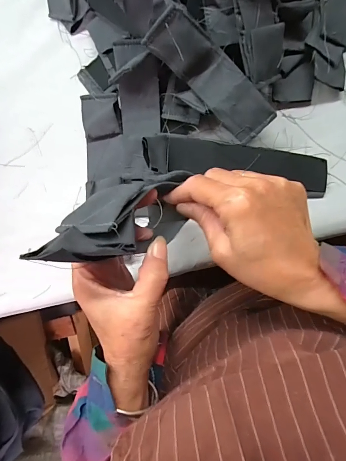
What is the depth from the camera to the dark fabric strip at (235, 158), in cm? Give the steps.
Edge pixels: (143, 148), (326, 179)
Physical span parallel to the image plane ≈ 20.2 cm
Span in the image = √((326 - 143)² + (179 - 148)²) = 186 px
Focal length ≈ 320 px
Depth = focal length · physical span / span in the image = 320 · 20.2 / 186 = 34.8 cm
